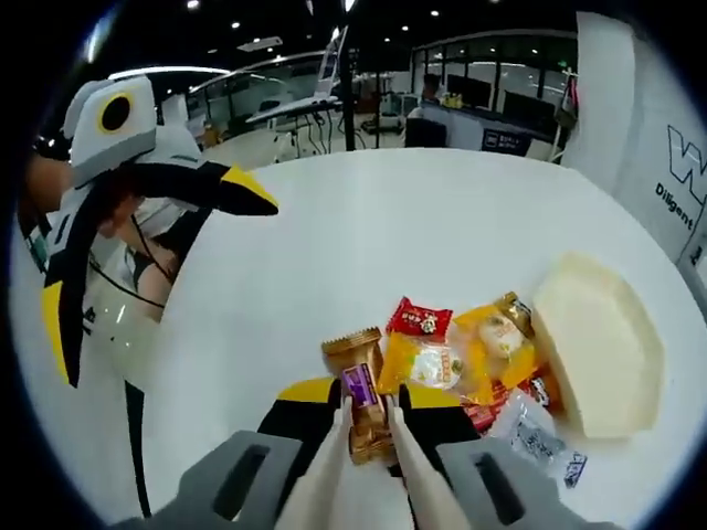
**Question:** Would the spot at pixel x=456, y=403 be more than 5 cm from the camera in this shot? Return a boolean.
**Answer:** true

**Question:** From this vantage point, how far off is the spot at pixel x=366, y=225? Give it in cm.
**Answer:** 27.6 cm

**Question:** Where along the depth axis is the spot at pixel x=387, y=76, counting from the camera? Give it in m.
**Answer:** 3.142 m

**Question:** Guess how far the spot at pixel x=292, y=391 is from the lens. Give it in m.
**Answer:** 0.085 m

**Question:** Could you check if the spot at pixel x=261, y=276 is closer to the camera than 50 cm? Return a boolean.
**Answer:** true

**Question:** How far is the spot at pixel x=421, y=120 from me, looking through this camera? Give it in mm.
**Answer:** 2104 mm

